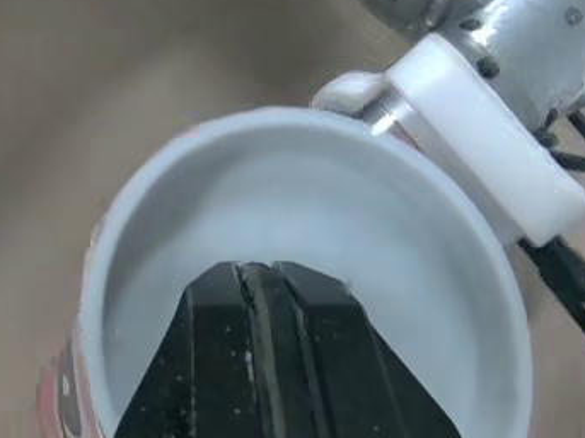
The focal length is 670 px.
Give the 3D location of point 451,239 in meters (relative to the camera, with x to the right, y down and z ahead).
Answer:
(0.024, 0.003, 0.106)

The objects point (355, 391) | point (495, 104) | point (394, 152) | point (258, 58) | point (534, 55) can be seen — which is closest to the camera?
point (355, 391)

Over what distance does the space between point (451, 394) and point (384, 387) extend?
4.2 centimetres

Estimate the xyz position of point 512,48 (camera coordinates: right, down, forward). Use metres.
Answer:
(0.064, -0.050, 0.205)

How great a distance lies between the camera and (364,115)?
0.519 feet

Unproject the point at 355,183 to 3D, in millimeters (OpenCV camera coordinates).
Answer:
(9, -5, 105)

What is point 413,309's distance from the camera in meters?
0.108

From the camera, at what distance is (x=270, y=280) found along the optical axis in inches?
3.18

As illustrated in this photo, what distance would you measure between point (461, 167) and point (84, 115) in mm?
135

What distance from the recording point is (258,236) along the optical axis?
0.341 feet

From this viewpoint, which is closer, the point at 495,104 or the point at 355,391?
the point at 355,391

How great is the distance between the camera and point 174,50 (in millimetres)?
248

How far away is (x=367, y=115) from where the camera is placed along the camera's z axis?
15.7 cm

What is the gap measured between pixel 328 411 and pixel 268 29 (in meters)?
0.222

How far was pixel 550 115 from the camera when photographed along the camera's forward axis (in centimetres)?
21.1

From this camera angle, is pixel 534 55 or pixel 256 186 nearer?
pixel 256 186

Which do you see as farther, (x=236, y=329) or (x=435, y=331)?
(x=435, y=331)

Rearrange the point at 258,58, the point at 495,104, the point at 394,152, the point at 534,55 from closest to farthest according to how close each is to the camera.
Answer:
1. the point at 394,152
2. the point at 495,104
3. the point at 534,55
4. the point at 258,58

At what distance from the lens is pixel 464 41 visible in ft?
0.673

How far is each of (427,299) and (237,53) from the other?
173 mm

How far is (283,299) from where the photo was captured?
0.251 feet

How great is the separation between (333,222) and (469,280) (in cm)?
2.3
